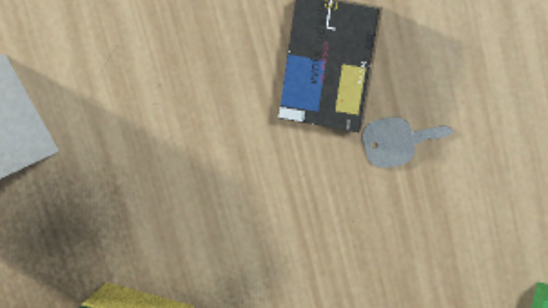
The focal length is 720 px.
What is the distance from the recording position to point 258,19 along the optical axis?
0.393 m

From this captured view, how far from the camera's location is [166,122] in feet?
1.375

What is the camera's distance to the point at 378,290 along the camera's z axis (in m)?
0.416

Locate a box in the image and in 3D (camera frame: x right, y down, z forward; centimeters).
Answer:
[329, 62], at (2.9, -4.7, 36.5)

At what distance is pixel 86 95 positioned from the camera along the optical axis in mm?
425

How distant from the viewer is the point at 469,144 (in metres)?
0.384

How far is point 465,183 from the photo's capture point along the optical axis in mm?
390

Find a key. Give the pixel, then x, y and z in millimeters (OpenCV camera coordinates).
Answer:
[396,140], at (67, -7, 389)

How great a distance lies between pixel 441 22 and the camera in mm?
371
